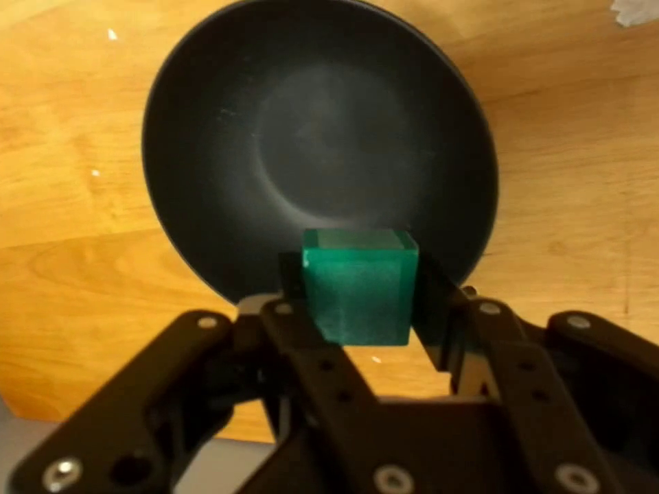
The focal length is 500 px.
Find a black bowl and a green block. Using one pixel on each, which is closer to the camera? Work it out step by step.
Black bowl: at (314, 129), depth ~ 28.1 cm
Green block: at (360, 261), depth ~ 14.7 cm
Compare the depths: 14.7 < 28.1
Closer to the camera: green block
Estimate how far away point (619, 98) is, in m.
0.228
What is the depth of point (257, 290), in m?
0.295
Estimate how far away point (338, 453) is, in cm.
7.3
